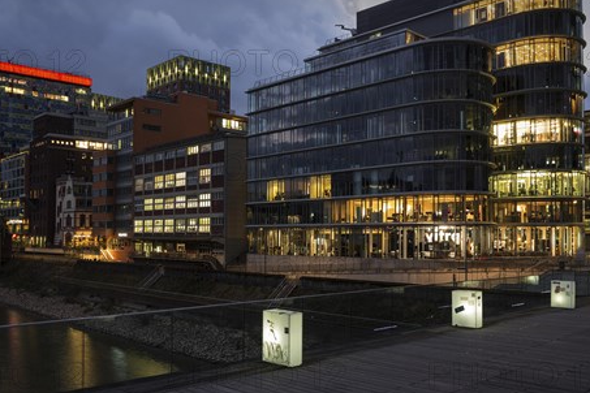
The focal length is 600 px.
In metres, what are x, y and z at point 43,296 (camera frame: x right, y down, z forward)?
(-32.96, 13.08, 78.15)

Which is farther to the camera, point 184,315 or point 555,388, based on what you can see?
point 184,315

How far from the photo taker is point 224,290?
2535 inches

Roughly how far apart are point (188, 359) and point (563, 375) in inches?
356

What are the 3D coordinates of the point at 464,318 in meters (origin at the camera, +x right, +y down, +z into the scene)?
(5.93, 4.26, 20.82)

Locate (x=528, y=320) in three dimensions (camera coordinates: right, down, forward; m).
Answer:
(8.99, 4.80, 22.94)

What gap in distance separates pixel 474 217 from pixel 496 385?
2548 inches

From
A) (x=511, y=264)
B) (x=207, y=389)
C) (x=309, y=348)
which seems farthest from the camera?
(x=511, y=264)

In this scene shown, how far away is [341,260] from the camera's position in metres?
79.2

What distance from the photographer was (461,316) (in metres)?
20.9

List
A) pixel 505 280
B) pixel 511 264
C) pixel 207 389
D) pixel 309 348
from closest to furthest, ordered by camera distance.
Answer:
1. pixel 207 389
2. pixel 309 348
3. pixel 505 280
4. pixel 511 264

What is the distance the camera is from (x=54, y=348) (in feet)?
50.2

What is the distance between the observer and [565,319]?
23.5m

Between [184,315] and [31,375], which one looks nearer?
[31,375]

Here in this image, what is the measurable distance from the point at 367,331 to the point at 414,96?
63.3 m

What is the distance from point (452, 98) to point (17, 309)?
60.8m

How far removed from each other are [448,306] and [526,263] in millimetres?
44824

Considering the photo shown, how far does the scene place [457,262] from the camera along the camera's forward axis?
63530mm

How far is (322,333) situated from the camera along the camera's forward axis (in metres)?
19.4

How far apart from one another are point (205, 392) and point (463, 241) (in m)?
65.6

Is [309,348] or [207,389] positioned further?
[309,348]

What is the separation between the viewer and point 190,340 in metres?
22.1

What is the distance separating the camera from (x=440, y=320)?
2180cm
